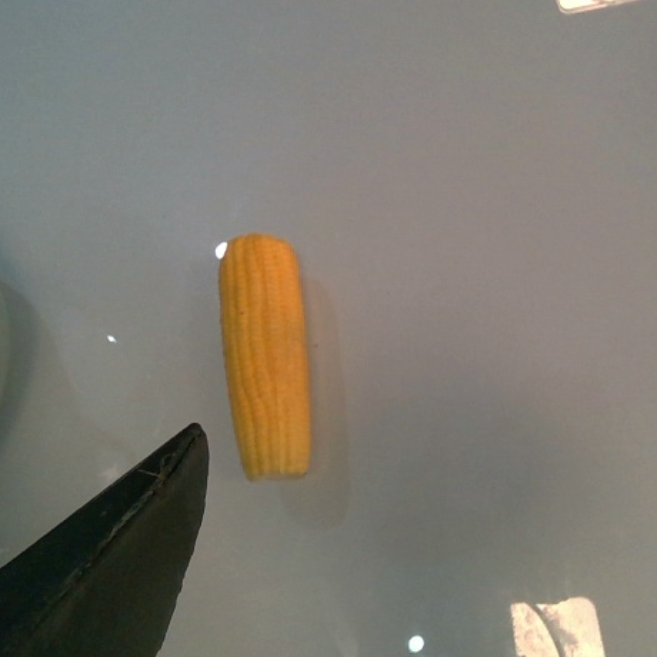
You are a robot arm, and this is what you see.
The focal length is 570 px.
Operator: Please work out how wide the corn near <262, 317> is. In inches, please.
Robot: 1.8 in
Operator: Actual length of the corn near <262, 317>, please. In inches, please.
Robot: 5.9 in
